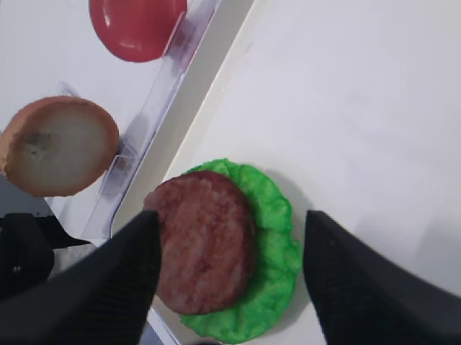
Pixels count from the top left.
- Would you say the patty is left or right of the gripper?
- From what I can see, left.
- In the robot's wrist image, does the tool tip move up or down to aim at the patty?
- It has to go down to point at the patty.
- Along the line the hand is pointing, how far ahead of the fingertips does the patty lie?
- Something like 0.072m.
